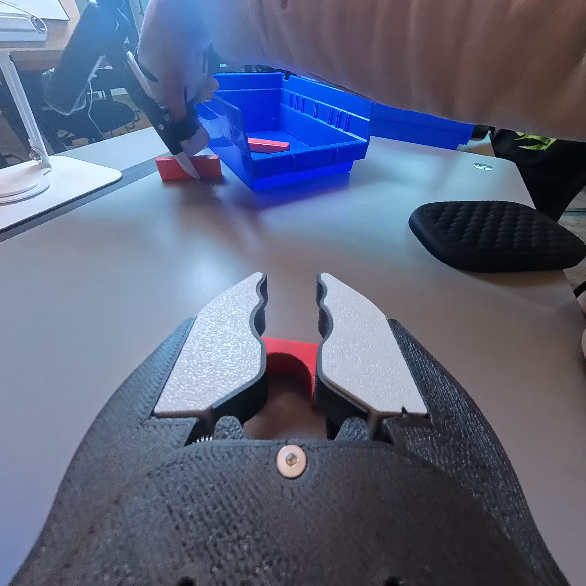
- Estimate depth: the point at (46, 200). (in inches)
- Approximately 12.4 inches.
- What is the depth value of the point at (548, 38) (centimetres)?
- Approximately 17.7 centimetres.
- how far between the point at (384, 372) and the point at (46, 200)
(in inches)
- Approximately 17.4 inches.
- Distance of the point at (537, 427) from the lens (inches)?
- Approximately 6.3 inches.
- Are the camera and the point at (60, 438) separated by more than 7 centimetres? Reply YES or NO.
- YES.
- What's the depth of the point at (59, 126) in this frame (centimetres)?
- Approximately 157.2 centimetres.
